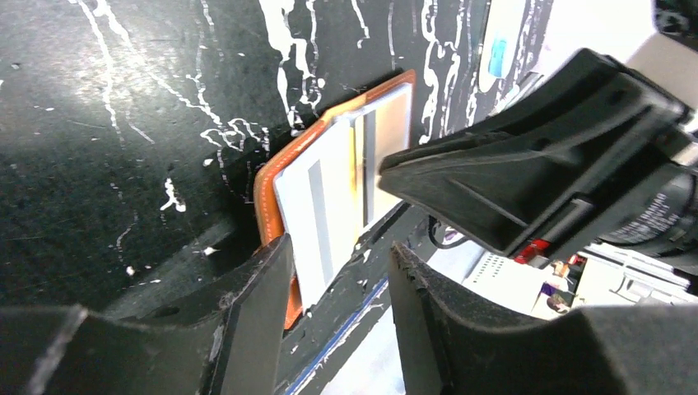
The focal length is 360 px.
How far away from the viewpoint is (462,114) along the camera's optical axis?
14.54 inches

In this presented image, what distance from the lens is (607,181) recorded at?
163 mm

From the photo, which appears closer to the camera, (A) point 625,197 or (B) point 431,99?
(A) point 625,197

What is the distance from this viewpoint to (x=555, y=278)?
2.73 metres

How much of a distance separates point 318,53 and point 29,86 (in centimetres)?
11.5

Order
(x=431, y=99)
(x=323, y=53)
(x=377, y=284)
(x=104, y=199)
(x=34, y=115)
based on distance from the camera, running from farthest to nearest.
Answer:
(x=377, y=284) > (x=431, y=99) > (x=323, y=53) > (x=104, y=199) > (x=34, y=115)

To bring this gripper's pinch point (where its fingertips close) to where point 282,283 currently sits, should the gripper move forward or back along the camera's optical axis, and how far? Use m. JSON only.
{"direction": "back", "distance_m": 0.020}

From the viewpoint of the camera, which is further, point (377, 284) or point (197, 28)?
point (377, 284)

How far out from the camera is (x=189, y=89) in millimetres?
127

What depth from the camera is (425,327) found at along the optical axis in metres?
0.08

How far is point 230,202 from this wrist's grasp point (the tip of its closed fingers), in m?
0.05

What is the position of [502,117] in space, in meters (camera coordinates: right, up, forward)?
(0.085, 0.045, 0.189)

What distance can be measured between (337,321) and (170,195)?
21.2 centimetres

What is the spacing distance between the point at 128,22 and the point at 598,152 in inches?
7.32

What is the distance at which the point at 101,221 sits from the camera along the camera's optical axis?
0.12 m

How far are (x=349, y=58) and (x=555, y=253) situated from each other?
0.15m

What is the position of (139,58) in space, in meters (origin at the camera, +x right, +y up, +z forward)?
(-0.064, 0.045, 0.110)

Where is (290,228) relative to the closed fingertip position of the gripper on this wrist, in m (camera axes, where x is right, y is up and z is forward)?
(-0.022, 0.005, 0.015)

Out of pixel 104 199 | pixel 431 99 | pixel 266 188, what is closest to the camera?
pixel 104 199

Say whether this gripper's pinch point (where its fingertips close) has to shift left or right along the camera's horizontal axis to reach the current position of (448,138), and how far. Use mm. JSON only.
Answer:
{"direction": "right", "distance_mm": 61}

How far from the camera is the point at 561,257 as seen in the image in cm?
18.4

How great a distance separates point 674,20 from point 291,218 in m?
0.20

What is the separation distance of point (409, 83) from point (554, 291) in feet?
9.92

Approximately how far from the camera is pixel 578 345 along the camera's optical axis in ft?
0.11

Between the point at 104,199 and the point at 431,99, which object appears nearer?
the point at 104,199

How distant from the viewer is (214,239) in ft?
0.53

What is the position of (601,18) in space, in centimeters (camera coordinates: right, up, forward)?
(38.5, 27.1, 52.2)
